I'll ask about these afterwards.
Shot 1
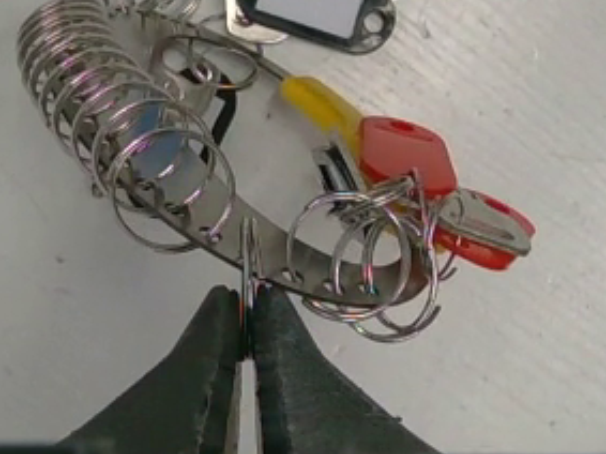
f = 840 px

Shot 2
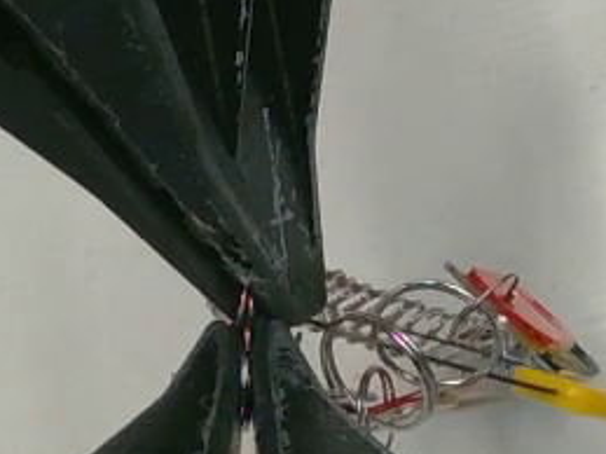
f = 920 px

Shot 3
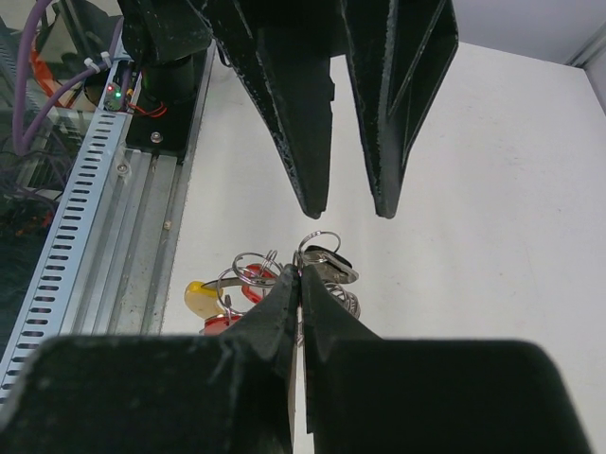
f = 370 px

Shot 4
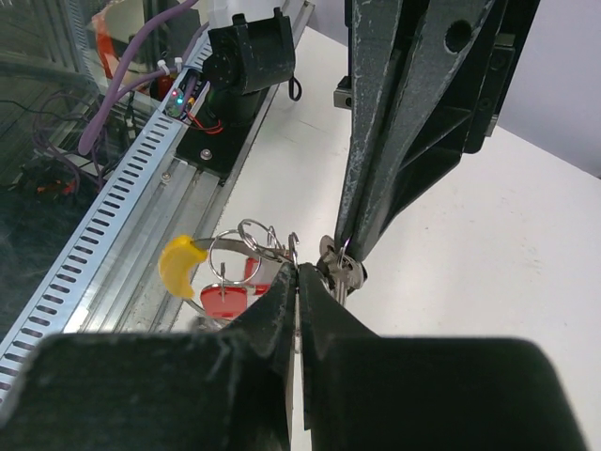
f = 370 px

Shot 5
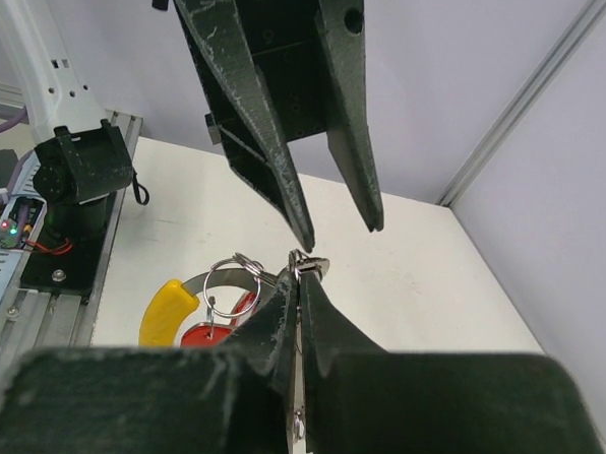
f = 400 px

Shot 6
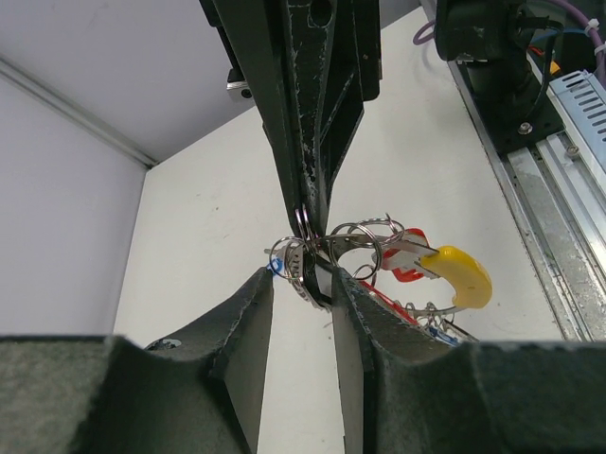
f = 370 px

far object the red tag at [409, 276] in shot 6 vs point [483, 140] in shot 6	point [483, 140] in shot 6
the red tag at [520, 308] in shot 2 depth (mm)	356
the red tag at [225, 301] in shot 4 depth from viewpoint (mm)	157
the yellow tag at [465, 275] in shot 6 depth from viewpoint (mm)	164
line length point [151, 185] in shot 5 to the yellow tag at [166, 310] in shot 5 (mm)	485
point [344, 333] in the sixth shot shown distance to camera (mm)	99
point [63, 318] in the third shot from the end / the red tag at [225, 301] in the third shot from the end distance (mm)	267
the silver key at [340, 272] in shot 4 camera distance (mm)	146
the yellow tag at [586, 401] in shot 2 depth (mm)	345
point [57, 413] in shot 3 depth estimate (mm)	30
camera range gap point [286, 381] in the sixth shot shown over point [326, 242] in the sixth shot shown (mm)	306
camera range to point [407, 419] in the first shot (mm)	261
